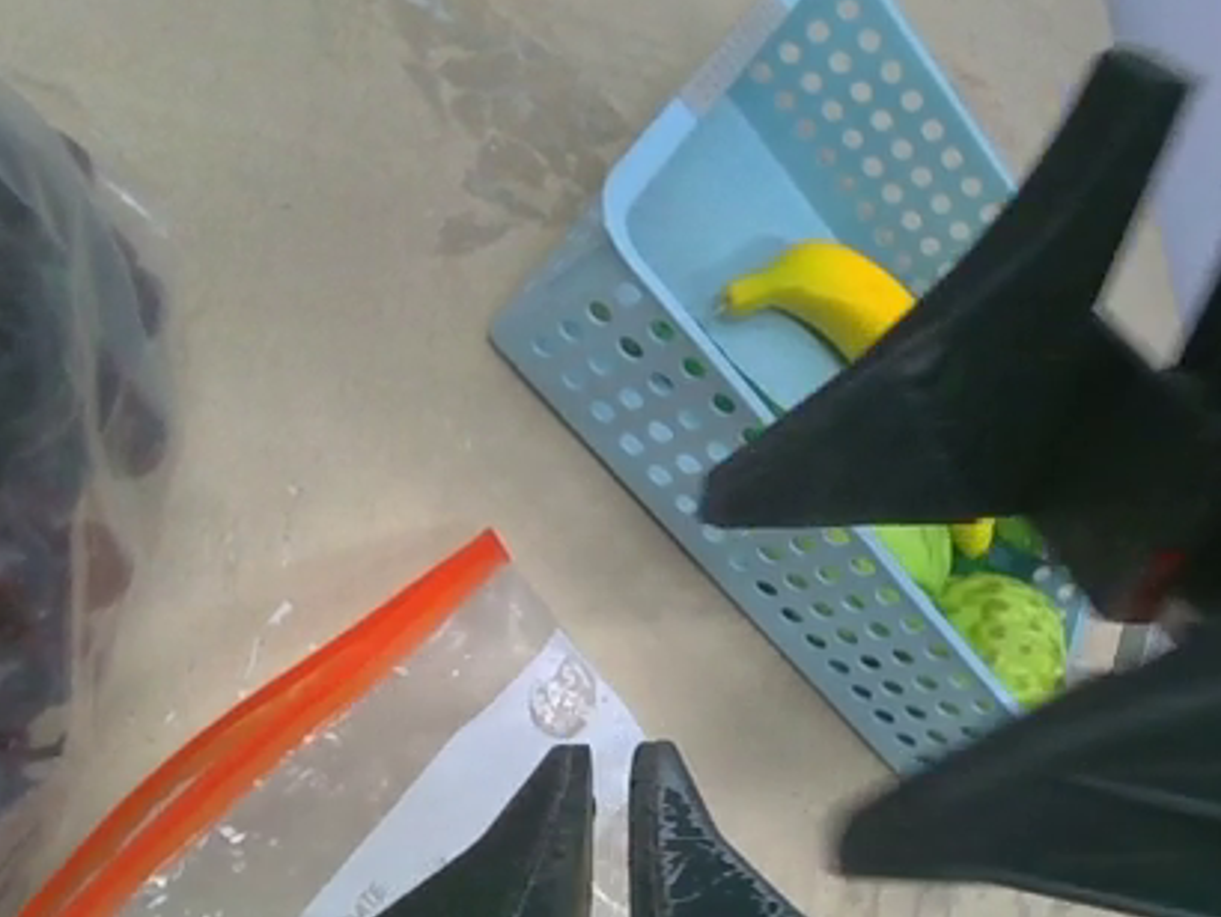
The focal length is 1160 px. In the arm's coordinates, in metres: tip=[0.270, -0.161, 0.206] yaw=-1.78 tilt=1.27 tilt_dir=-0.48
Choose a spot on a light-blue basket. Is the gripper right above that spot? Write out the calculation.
Light-blue basket: pixel (823, 126)
Going straight down, the gripper lands at: (144, 866)
Gap right in the picture ≈ 0.222 m
Gap up in the picture ≈ 0.318 m
Picture right, in the arm's axes = (cos(yaw), sin(yaw)) = (cos(-1.78), sin(-1.78)) = (-0.208, -0.978)
Picture up, in the arm's axes = (-sin(yaw), cos(yaw)) = (0.978, -0.208)
Move = gap right × picture right + gap up × picture up = 0.222 × (-0.208, -0.978) + 0.318 × (0.978, -0.208) = (0.265, -0.283) m
Target = tip + move = (0.270, -0.161) + (0.265, -0.283) = (0.535, -0.444) m
Distance to move = √(0.265² + (-0.283)²) = 0.388 m
Lined up (within 0.02 m)? 0.388 ≥ 0.02, so no
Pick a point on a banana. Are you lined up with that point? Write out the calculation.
Banana: pixel (823, 284)
Going straight down, the gripper lands at: (144, 866)
Gap right in the picture ≈ 0.221 m
Gap up in the picture ≈ 0.241 m
Picture right, in the arm's axes = (cos(yaw), sin(yaw)) = (cos(-1.78), sin(-1.78)) = (-0.208, -0.978)
Picture up, in the arm's axes = (-sin(yaw), cos(yaw)) = (0.978, -0.208)
Move = gap right × picture right + gap up × picture up = 0.221 × (-0.208, -0.978) + 0.241 × (0.978, -0.208) = (0.190, -0.266) m
Target = tip + move = (0.270, -0.161) + (0.190, -0.266) = (0.460, -0.427) m
Distance to move = √(0.190² + (-0.266)²) = 0.327 m
Lined up (within 0.02 m)? 0.327 ≥ 0.02, so no
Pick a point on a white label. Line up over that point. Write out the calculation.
White label: pixel (558, 701)
Going straight down, the gripper lands at: (144, 866)
Gap right in the picture ≈ 0.124 m
Gap up in the picture ≈ 0.061 m
Picture right, in the arm's axes = (cos(yaw), sin(yaw)) = (cos(-1.78), sin(-1.78)) = (-0.208, -0.978)
Picture up, in the arm's axes = (-sin(yaw), cos(yaw)) = (0.978, -0.208)
Move = gap right × picture right + gap up × picture up = 0.124 × (-0.208, -0.978) + 0.061 × (0.978, -0.208) = (0.034, -0.134) m
Target = tip + move = (0.270, -0.161) + (0.034, -0.134) = (0.304, -0.295) m
Distance to move = √(0.034² + (-0.134)²) = 0.138 m
Lined up before moving (within 0.02 m)? 0.138 ≥ 0.02, so no
